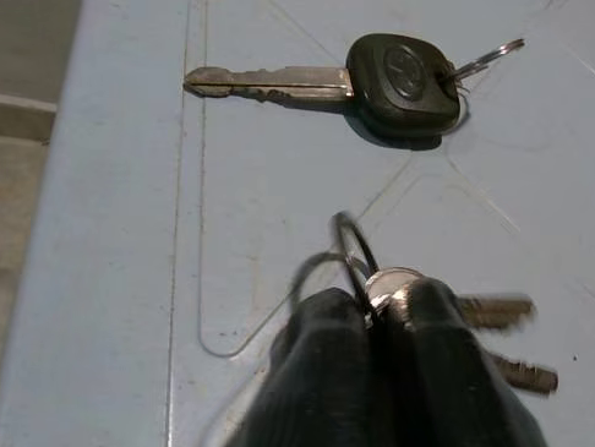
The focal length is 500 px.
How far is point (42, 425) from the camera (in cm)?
7.8
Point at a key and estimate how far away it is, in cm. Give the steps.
Location: (399, 82)
Edge pixels: (186, 77), (455, 88)
Span in the image = √((455 − 186)² + (88 − 77)²) = 269 px
Actual span ≈ 7.2 cm
Depth = focal length × actual span / span in the image = 500 × 7.2 / 269 = 13.4 cm
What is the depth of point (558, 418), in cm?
11.0
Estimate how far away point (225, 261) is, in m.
0.10
